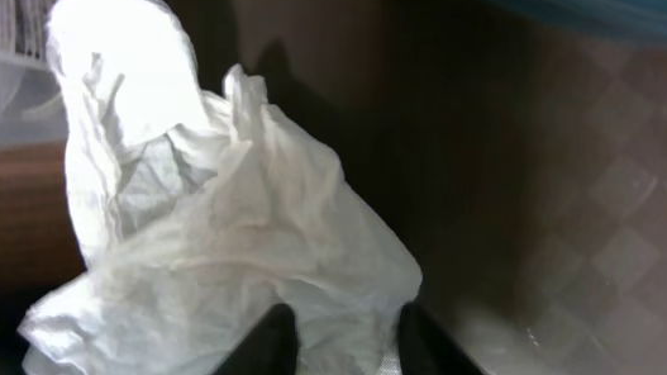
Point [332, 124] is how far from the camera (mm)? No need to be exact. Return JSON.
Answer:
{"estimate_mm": 104}
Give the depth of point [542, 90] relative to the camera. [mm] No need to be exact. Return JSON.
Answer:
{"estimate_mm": 98}
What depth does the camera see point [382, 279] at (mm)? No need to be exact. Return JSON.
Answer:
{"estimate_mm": 93}
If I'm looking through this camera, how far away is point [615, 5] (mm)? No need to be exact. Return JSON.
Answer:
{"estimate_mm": 93}
